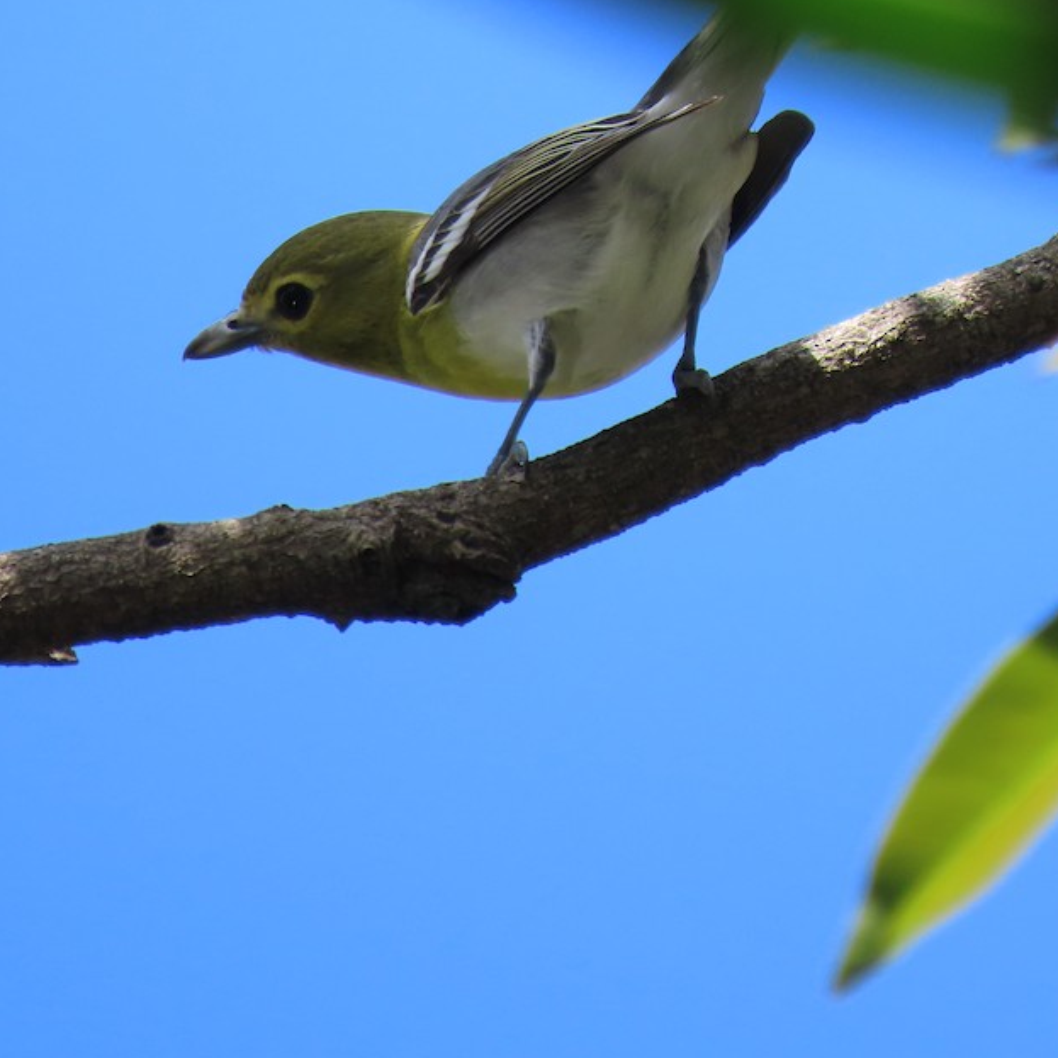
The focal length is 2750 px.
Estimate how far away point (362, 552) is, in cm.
34.5
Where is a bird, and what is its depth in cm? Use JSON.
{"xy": [544, 252], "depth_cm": 45.2}
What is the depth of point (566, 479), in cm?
35.7
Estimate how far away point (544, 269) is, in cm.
45.1
